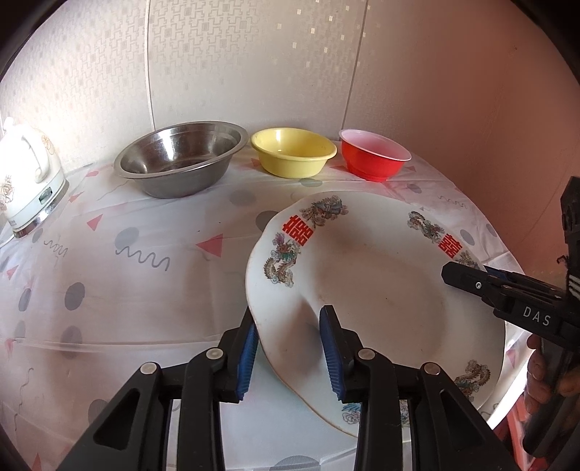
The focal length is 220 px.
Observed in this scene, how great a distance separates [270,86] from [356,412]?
1.500 ft

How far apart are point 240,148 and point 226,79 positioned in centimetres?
21.1

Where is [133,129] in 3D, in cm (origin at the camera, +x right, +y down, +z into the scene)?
(-28.9, -22.8, 29.3)

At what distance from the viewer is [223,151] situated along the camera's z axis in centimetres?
27.8

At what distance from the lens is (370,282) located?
0.546ft

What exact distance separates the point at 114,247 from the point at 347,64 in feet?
1.622

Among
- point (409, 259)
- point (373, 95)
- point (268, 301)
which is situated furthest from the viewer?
point (373, 95)

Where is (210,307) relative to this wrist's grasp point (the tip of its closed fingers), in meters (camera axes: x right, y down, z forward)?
(-0.058, 0.006, 0.026)

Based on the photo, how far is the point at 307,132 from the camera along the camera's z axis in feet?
1.013

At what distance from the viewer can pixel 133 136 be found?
0.992ft

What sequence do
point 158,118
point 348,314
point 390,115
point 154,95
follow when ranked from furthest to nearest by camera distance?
point 390,115 > point 158,118 > point 154,95 > point 348,314

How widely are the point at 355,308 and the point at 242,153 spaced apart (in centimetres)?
28.4

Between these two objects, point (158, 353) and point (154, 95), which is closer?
point (158, 353)

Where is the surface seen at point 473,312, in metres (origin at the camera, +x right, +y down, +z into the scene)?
(0.150, 0.049, 0.128)

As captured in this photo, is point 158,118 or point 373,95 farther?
point 373,95

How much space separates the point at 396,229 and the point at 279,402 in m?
0.169

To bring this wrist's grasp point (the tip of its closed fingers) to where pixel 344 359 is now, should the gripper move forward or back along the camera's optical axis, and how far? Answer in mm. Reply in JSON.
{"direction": "back", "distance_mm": 56}

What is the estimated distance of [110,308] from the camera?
5.42 inches

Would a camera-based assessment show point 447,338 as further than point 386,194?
No

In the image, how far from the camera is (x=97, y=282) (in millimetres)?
150

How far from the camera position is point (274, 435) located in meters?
0.101

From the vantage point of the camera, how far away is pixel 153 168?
25.5 centimetres

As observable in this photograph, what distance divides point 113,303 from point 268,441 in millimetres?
159

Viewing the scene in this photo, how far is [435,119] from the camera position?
0.452 metres

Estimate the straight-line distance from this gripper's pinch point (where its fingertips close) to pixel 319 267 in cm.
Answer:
4.5

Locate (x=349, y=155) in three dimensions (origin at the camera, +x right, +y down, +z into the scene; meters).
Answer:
(0.088, -0.139, 0.290)

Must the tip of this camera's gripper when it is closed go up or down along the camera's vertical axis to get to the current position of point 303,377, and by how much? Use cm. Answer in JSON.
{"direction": "down", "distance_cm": 2.5}
